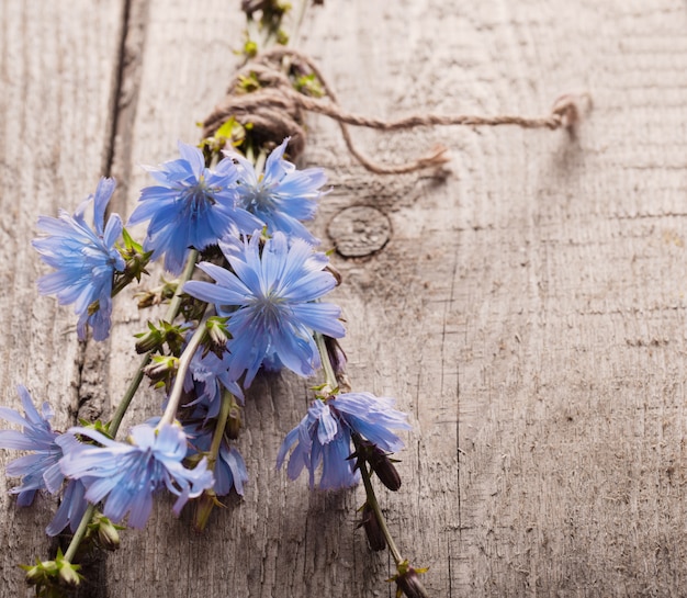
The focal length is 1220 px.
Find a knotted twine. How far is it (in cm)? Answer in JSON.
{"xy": [292, 105], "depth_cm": 34.6}
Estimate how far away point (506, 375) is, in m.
0.32
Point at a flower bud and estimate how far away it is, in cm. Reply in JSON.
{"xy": [378, 463], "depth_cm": 27.9}
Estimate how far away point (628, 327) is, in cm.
32.7
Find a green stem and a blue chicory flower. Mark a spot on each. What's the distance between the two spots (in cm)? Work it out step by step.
Green stem: at (131, 396), depth ≈ 27.8 cm
Blue chicory flower: at (83, 260), depth ≈ 28.2 cm
Difference across the image ≈ 3.3 cm
Depth difference = 28.2 - 27.8 = 0.4 cm
Distance = √(difference across the image² + depth difference²) = √(3.3² + 0.4²) = 3.3 cm
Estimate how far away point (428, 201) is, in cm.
35.5
